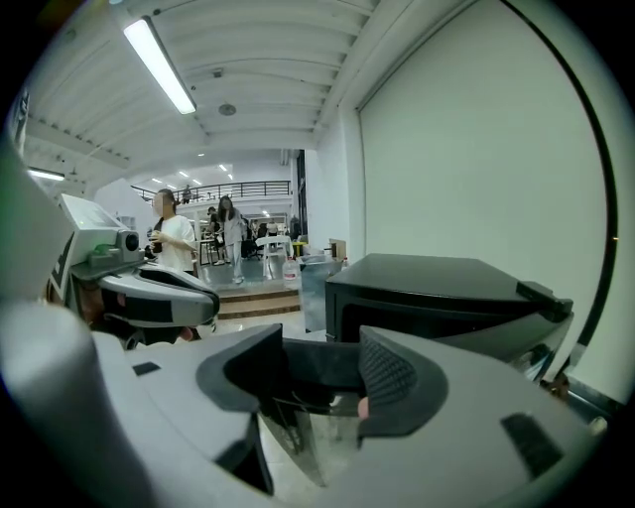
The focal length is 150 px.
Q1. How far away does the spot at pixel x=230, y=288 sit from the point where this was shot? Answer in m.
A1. 2.47

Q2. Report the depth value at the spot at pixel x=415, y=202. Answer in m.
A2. 0.96

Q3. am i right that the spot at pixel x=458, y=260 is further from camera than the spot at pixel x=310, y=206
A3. No

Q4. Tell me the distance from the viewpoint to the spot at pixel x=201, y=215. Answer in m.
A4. 5.93

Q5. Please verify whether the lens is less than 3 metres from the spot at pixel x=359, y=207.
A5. Yes

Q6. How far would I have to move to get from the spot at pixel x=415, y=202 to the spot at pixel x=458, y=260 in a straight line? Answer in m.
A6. 0.76

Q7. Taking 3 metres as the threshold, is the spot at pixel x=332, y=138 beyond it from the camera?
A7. No

